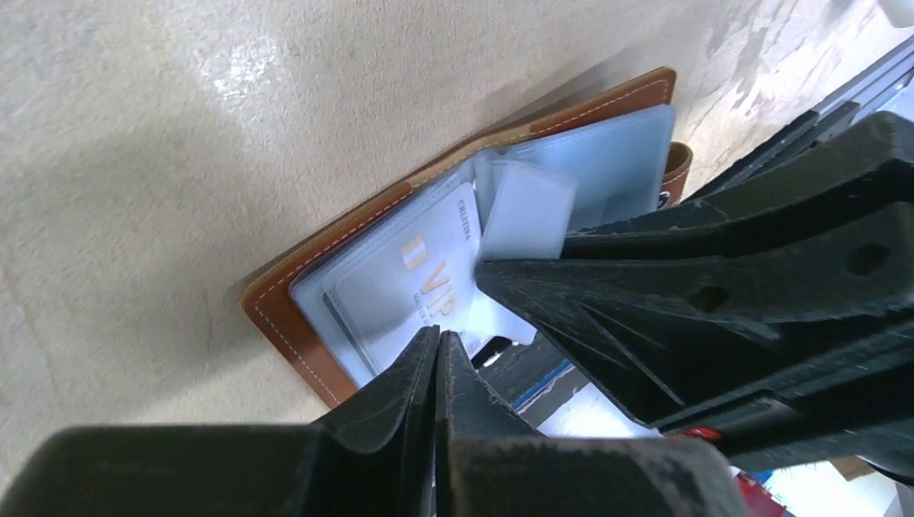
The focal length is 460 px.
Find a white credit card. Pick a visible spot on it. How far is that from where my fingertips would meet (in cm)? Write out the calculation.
Where the fingertips would meet: at (439, 338), depth ~ 14.8 cm
White credit card: at (407, 290), depth ~ 15.1 cm
Ahead = object depth - fingertip depth = 15.1 - 14.8 = 0.3 cm
Right of the fingertips ~ -1.0 cm
Down from the fingertips ~ -1.5 cm
Distance = sqrt(ahead**2 + right**2 + down**2) = sqrt(0.3**2 + (-1.0)**2 + (-1.5)**2) = 1.8 cm
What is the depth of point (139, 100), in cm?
8.6
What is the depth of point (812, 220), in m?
0.119
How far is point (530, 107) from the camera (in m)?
0.156
